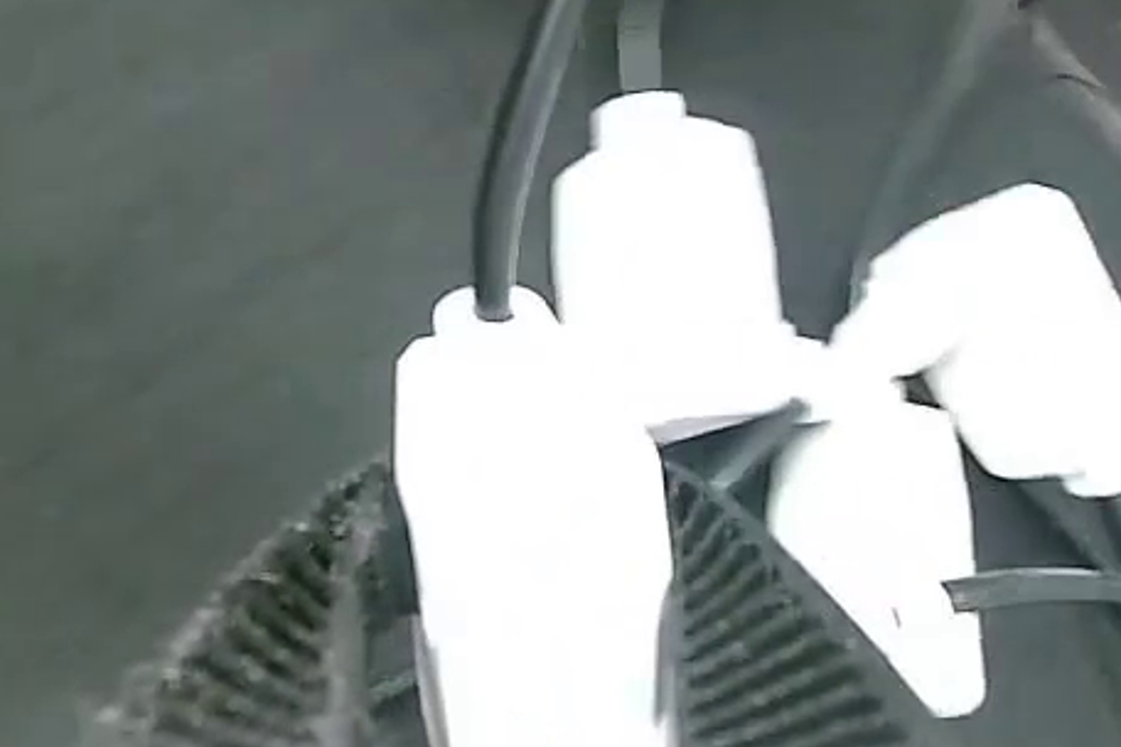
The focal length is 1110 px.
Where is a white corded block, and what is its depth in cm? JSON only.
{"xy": [527, 475], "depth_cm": 11.5}
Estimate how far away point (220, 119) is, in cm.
19.0
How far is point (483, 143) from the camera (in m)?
0.207
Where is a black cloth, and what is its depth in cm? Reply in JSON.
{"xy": [156, 45], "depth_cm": 19.0}
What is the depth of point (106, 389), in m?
0.170
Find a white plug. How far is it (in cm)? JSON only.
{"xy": [664, 242], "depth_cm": 18.7}
